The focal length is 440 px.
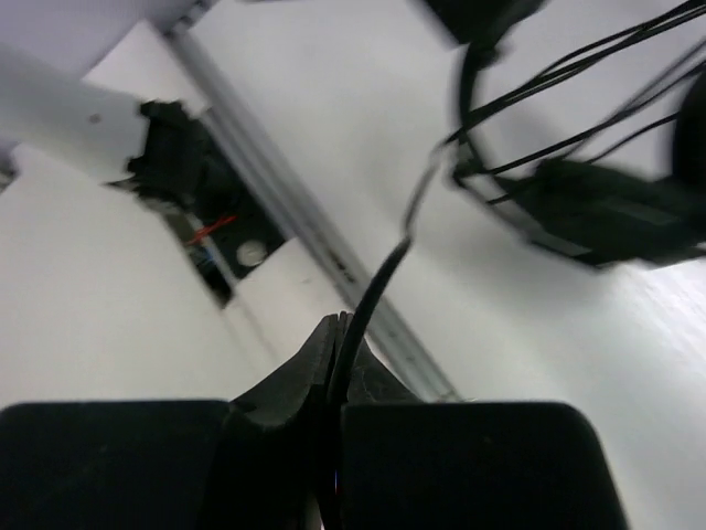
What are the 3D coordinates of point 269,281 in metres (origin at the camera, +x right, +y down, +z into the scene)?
(-0.089, 0.013, 0.453)

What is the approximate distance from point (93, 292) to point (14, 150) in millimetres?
264

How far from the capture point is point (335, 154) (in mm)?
456

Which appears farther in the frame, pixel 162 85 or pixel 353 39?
pixel 162 85

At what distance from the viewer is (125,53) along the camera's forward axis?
22.16 inches

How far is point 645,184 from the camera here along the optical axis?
0.705 ft

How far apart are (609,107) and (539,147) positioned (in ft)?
0.216

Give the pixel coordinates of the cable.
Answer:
(373, 289)

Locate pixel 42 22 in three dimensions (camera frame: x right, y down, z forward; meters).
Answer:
(-0.367, -0.288, 0.507)

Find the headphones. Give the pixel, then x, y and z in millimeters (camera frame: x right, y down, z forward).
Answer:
(596, 210), at (125, -30, 224)

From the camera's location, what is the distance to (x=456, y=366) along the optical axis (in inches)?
15.28

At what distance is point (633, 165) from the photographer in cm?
36.7

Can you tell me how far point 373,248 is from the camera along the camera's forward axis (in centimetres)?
42.8

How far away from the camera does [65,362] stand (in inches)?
20.90

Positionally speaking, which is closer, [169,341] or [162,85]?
[169,341]

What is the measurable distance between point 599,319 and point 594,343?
0.068ft

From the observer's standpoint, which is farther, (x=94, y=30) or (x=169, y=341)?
(x=94, y=30)

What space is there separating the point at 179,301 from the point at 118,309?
0.087 metres

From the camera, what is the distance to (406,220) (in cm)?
42.2
